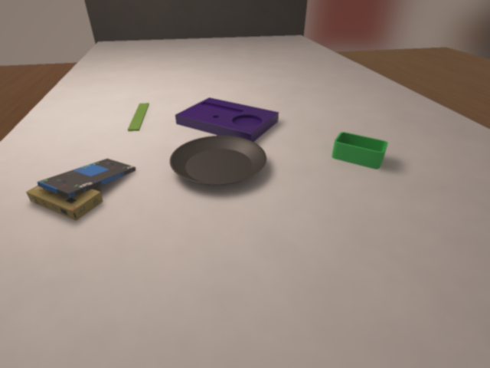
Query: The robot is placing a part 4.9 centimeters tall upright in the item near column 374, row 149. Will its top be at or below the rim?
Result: Nope
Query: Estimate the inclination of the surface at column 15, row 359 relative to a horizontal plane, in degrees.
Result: Approx. 0°
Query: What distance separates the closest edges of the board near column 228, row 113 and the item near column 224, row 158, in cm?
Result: Approx. 1.3 centimeters
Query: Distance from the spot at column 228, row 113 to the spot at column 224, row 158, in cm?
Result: Approx. 13.0 centimeters
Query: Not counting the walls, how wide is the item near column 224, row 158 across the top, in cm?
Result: Approx. 13.0 centimeters
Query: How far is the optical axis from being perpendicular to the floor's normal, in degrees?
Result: Approx. 35°
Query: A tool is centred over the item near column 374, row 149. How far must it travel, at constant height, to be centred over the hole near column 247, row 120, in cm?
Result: Approx. 18.9 centimeters
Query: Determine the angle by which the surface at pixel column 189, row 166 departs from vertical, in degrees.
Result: Approx. 88°
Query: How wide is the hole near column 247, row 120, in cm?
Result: Approx. 5.1 centimeters
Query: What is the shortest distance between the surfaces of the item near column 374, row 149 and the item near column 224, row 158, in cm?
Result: Approx. 10.2 centimeters
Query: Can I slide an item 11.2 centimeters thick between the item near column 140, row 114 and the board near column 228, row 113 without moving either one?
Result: Nope
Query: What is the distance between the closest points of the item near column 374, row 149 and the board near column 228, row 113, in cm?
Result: Approx. 12.3 centimeters
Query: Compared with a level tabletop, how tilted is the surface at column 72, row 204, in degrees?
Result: Approx. 0°
